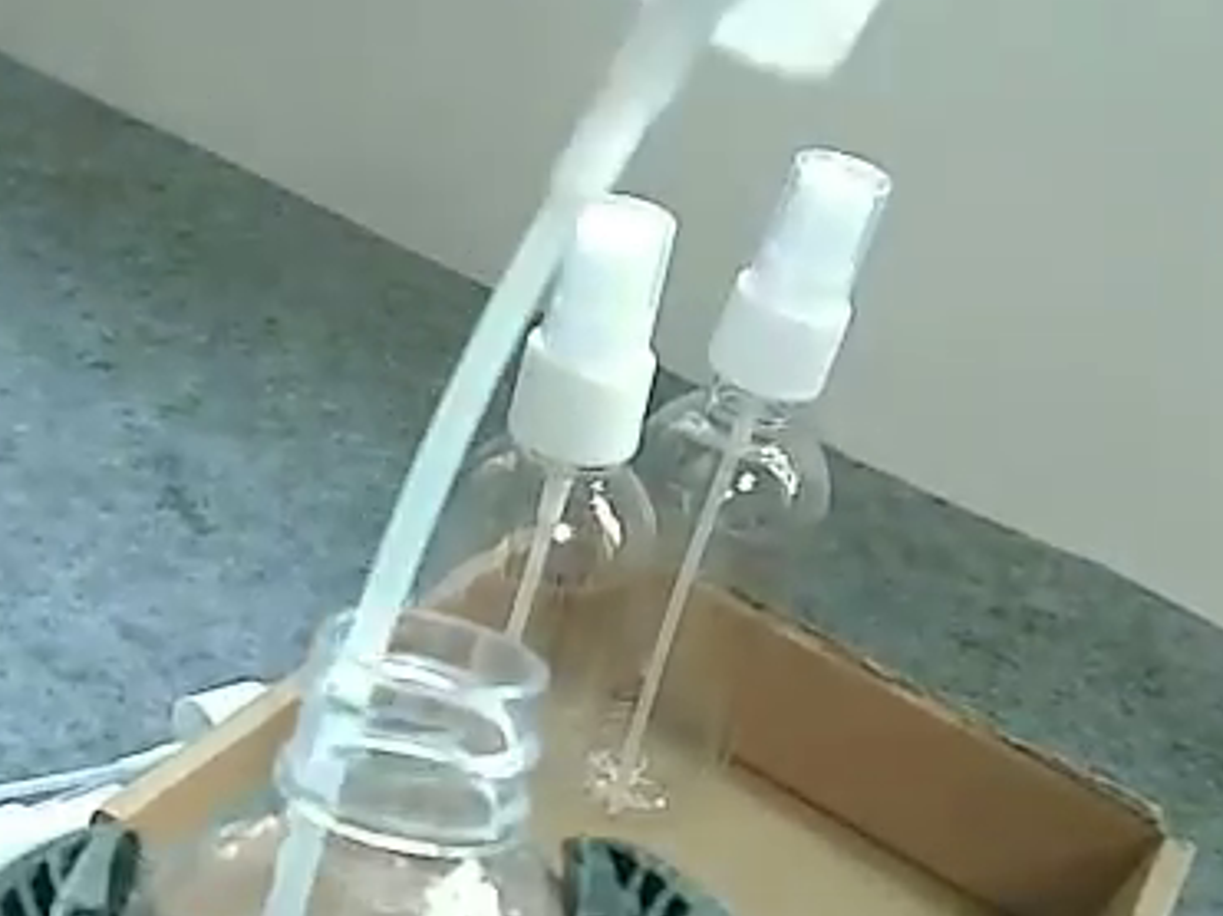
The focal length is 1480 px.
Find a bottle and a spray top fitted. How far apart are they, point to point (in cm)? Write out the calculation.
Bottle: at (736, 459), depth: about 28.7 cm
Spray top fitted: at (779, 334), depth: about 27.0 cm
Gap across the image: about 2.2 cm
Depth gap = 28.7 - 27.0 = 1.7 cm
Total distance = sqrt(gap across the image^2 + depth gap^2) = sqrt(2.2^2 + 1.7^2) = 2.8 cm
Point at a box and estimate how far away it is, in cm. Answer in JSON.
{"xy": [954, 894], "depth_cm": 32.6}
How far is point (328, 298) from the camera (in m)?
0.51
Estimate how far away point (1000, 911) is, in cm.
32.3
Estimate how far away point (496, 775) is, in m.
0.11
